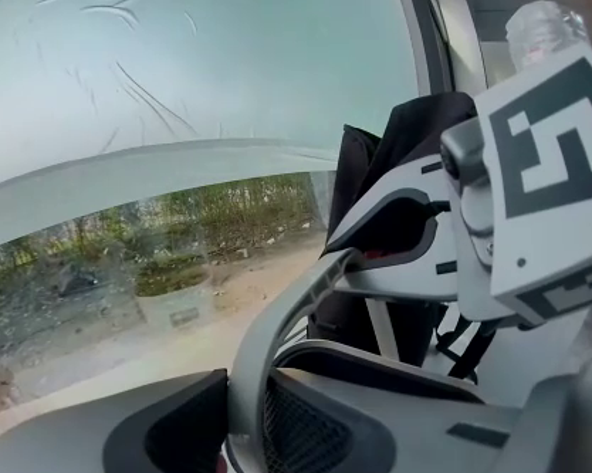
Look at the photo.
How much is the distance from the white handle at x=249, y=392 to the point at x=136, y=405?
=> 0.046 metres.
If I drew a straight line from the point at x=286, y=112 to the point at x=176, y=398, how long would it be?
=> 0.336 metres.
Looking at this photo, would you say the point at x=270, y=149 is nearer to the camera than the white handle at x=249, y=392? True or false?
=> False.
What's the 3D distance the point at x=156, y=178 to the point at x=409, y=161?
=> 0.216 metres.
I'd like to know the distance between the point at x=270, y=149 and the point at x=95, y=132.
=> 0.206 metres.
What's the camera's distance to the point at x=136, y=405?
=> 0.044 metres.
